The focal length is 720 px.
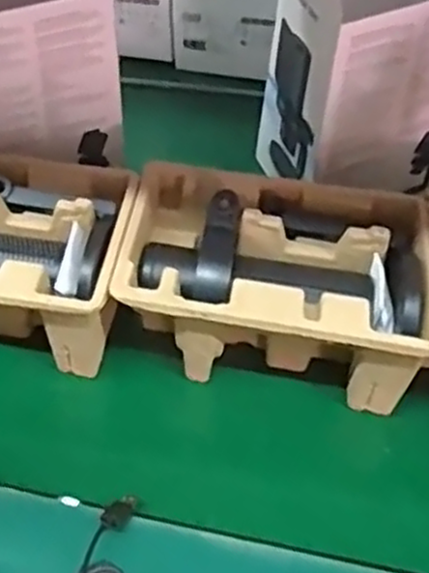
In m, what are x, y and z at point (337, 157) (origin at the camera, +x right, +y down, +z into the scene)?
(0.107, -0.113, 0.635)

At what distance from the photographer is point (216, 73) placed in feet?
2.73

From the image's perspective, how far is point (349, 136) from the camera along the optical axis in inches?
24.42

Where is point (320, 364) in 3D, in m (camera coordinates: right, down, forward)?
(0.081, 0.059, 0.597)

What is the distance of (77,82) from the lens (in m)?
0.59

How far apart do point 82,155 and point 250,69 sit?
26.6cm

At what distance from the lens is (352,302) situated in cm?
51.6

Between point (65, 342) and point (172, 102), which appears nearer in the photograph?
point (65, 342)

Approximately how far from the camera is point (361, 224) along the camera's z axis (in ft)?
1.90

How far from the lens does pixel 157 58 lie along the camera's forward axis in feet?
2.70

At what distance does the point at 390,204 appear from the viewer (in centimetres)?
57.5

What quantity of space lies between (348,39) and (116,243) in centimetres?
23.4

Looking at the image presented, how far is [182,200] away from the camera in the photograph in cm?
59.2

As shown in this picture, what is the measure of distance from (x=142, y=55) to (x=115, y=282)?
1.357 feet

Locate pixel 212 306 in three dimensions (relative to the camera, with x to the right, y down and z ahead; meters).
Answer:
(-0.002, 0.013, 0.507)

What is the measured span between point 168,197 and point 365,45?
19.7cm

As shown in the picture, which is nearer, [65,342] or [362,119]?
[65,342]

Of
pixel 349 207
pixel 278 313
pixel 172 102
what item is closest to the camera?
pixel 278 313

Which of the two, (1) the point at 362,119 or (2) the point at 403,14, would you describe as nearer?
(2) the point at 403,14

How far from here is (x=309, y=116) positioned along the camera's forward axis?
24.26 inches

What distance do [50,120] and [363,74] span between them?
268 mm

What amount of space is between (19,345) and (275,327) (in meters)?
0.22

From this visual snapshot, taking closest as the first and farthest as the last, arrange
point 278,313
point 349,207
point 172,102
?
point 278,313, point 349,207, point 172,102
